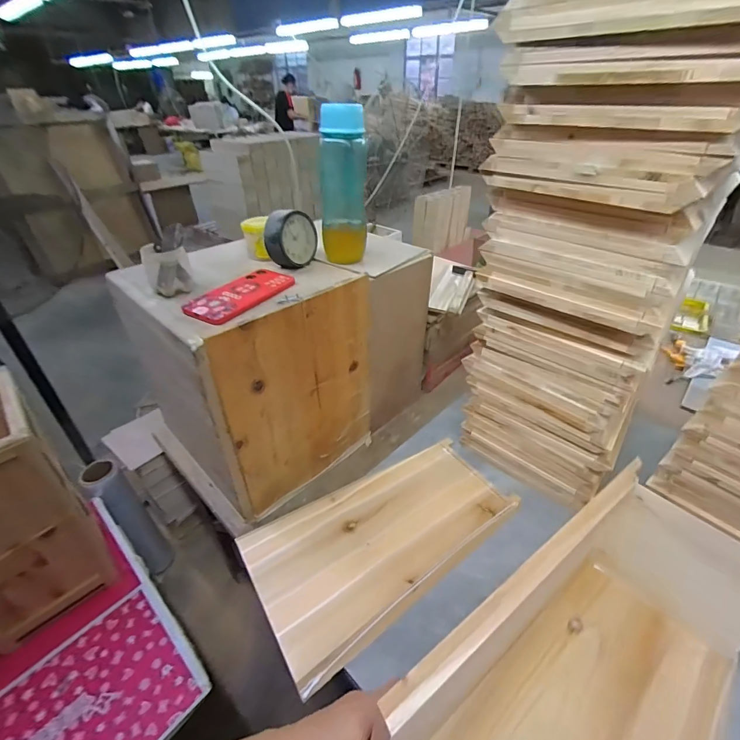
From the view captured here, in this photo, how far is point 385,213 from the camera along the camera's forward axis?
1.738 metres

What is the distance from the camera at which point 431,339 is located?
33.77 inches

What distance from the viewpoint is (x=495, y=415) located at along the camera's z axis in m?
0.710

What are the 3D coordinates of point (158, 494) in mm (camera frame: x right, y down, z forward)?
(-562, 332, 1011)

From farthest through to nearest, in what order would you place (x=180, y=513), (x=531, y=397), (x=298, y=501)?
(x=180, y=513) → (x=298, y=501) → (x=531, y=397)

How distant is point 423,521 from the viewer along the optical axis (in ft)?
2.119

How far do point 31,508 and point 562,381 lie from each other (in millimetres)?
891

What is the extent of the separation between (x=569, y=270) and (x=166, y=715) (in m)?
0.954

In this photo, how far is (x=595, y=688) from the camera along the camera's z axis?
18.06 inches

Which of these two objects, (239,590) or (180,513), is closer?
(180,513)

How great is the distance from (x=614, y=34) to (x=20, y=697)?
1245mm

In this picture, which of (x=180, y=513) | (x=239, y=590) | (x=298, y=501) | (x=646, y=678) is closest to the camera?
(x=646, y=678)

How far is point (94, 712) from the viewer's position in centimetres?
64.9

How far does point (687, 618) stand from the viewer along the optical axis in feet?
1.630

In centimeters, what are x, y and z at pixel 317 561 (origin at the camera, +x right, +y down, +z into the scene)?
(-8.2, 29.6, 58.8)

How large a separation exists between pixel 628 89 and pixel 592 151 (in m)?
0.058

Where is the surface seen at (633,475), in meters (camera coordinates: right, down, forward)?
(0.344, 0.138, 0.497)

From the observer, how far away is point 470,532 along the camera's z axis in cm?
62.9

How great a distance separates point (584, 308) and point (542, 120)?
0.781 ft

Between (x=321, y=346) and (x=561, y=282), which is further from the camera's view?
(x=321, y=346)

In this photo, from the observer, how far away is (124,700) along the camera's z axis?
2.177ft

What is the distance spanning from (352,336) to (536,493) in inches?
17.91

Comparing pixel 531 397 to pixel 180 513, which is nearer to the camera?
pixel 531 397
